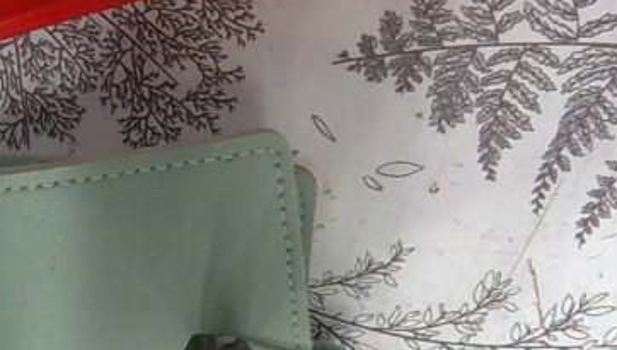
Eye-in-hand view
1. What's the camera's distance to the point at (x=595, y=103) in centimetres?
~15.3 centimeters
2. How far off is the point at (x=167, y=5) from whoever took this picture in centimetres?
~14.2 centimeters
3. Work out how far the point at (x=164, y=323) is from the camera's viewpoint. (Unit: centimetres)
~15.0 centimeters
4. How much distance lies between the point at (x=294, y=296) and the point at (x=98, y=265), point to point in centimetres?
~4.0 centimeters
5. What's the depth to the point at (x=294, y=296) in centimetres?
~15.1 centimeters
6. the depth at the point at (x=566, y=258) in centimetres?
~16.5 centimeters
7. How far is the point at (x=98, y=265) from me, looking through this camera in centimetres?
~14.4 centimeters
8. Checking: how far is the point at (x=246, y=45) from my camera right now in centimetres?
~14.5 centimeters
